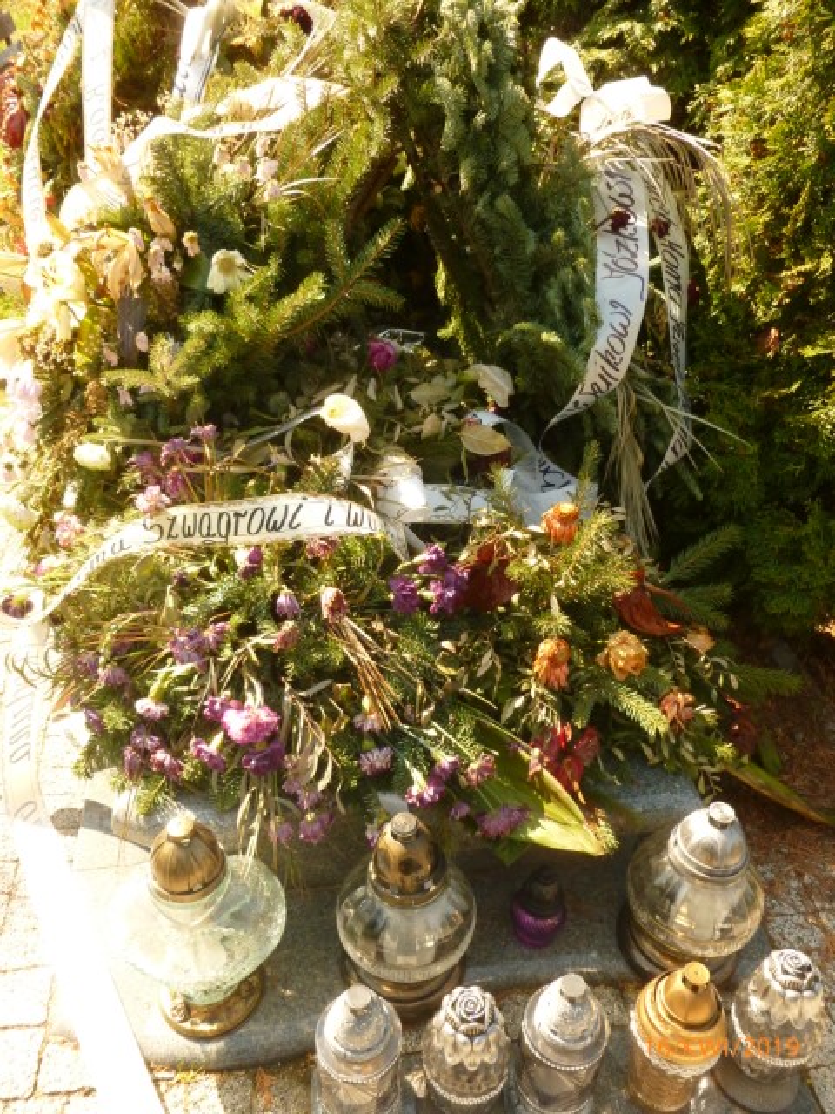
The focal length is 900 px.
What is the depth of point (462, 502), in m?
1.637
